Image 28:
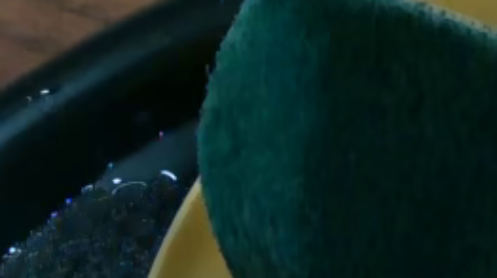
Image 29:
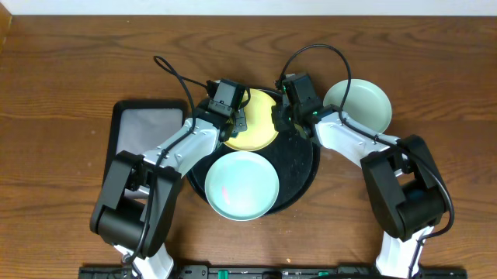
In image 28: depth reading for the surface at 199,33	4.6 inches
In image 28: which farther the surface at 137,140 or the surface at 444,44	The surface at 137,140
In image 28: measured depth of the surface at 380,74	2.9 inches
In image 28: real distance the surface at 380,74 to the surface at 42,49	3.4 inches
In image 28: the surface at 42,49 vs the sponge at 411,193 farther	The surface at 42,49
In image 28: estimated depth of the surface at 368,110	2.9 inches
